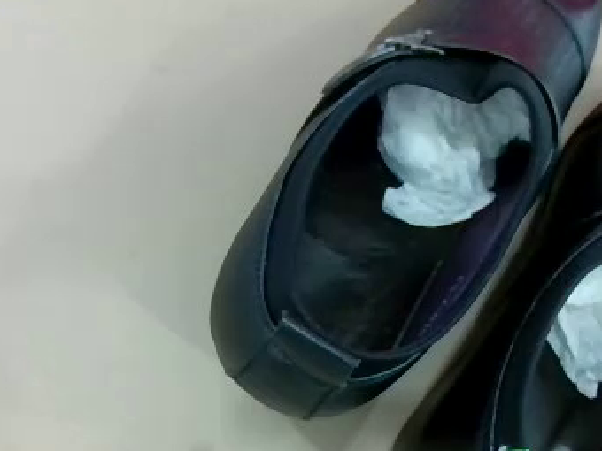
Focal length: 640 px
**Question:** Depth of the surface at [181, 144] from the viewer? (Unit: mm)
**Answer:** 273 mm

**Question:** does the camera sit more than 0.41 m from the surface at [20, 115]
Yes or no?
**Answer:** no

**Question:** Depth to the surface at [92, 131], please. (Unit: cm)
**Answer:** 26.9 cm

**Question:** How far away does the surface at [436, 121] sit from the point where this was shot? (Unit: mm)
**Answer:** 226 mm

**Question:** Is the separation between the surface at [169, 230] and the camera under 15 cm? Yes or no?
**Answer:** no

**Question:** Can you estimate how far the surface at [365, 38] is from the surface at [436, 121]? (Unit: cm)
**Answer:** 9.2 cm

